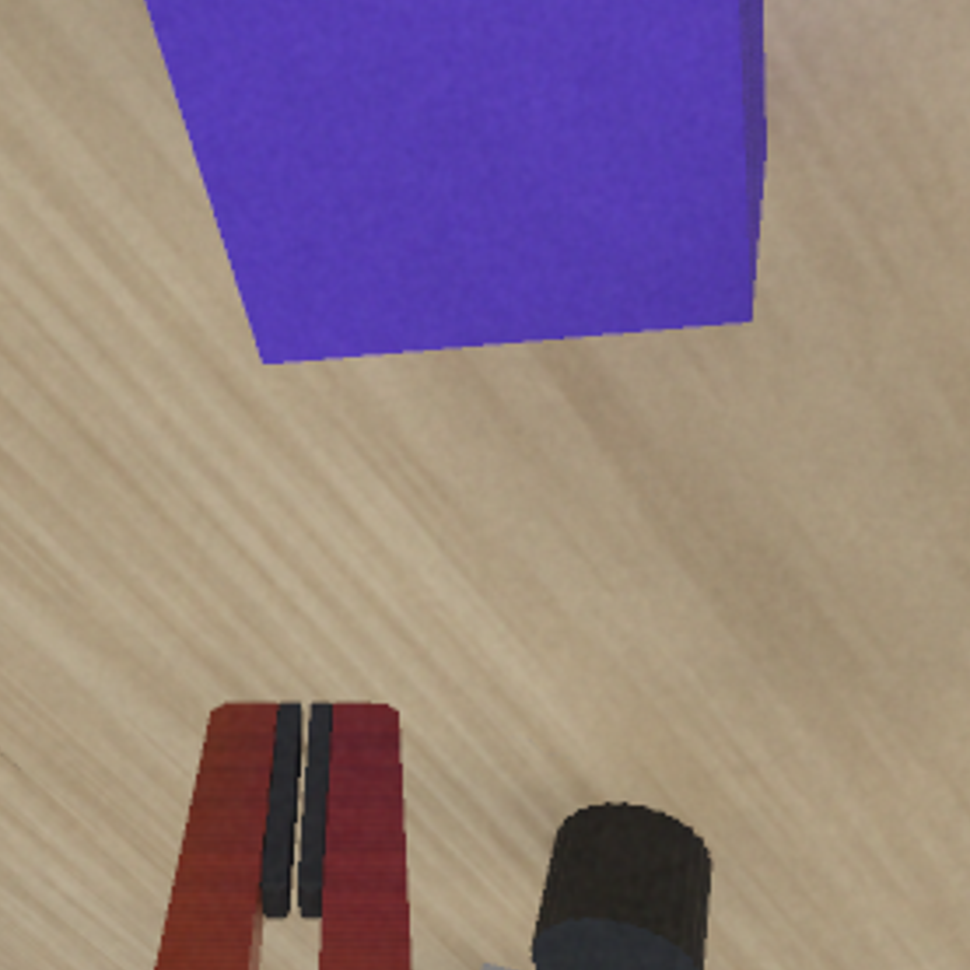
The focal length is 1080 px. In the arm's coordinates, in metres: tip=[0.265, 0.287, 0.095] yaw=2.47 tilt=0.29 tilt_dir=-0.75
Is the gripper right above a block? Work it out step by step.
Block: at (467, 117)
Where the gripper would land: (496, 328)
Gap right in the image ~ 0.005 m, after correcting for the viewing angle (in raw pixels, the point is left of the landing spot)
Gap up in the image ~ 0.049 m
Image right, in the arm's axes = (cos(yaw), sin(yaw)) = (cos(2.47), sin(2.47)) = (-0.783, 0.622)
Image up, in the arm's axes = (-sin(yaw), cos(yaw)) = (-0.622, -0.783)
Move = gap right * image right + gap up * image up = 0.005 * (-0.783, 0.622) + 0.049 * (-0.622, -0.783) = (-0.034, -0.035) m
Goal = tip + move = (0.265, 0.287) + (-0.034, -0.035) = (0.231, 0.252) m
Length of the move = sqrt((-0.034)**2 + (-0.035)**2) = 0.049 m
Lined up (within 0.02 m)? 0.049 >= 0.02, so no
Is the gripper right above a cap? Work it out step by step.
Cap: at (625, 912)
Where the gripper would land: (496, 328)
Gap right in the image ~ 0.039 m
Gap up in the image ~ -0.104 m
Image right, in the arm's axes = (cos(yaw), sin(yaw)) = (cos(2.47), sin(2.47)) = (-0.783, 0.622)
Image up, in the arm's axes = (-sin(yaw), cos(yaw)) = (-0.622, -0.783)
Move = gap right * image right + gap up * image up = 0.039 * (-0.783, 0.622) + (-0.104) * (-0.622, -0.783) = (0.034, 0.106) m
Goal = tip + move = (0.265, 0.287) + (0.034, 0.106) = (0.299, 0.393) m
Length of the move = sqrt(0.034**2 + 0.106**2) = 0.111 m
Lined up (within 0.02 m)? 0.111 >= 0.02, so no
